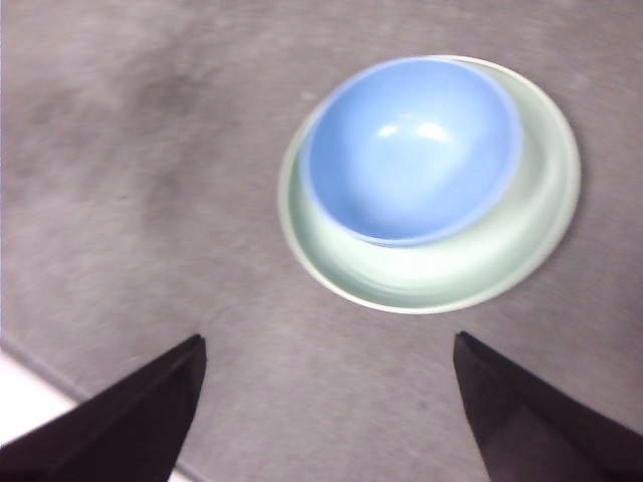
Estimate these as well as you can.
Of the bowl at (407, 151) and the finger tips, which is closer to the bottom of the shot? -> The finger tips
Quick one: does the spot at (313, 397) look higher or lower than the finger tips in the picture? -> Lower
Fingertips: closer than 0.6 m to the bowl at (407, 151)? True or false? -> True
